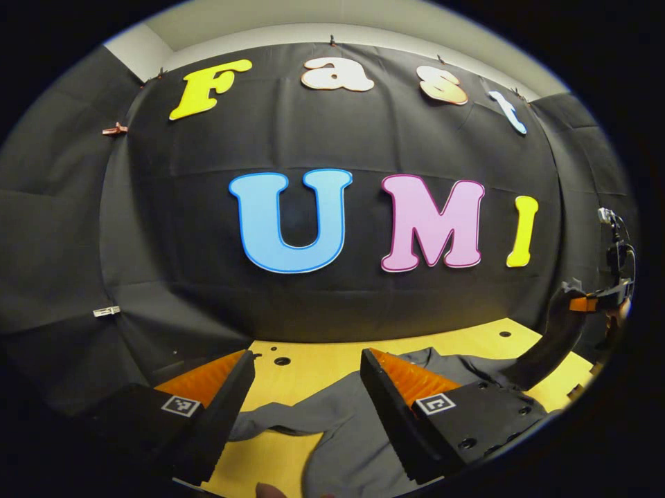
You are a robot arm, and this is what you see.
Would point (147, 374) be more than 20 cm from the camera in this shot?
yes

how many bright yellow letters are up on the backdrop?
two of them

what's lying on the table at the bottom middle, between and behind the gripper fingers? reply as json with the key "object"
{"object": "dark grey garment"}

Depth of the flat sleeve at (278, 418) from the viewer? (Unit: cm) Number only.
33.1

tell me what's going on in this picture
a fisheye view from a gripper with orange fingers shows a dark grey garment on a light wooden table, with another gripper at the right and colourful letters spelling "fast umi" on a black cloth backdrop.

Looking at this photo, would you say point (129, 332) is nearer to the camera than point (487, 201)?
yes

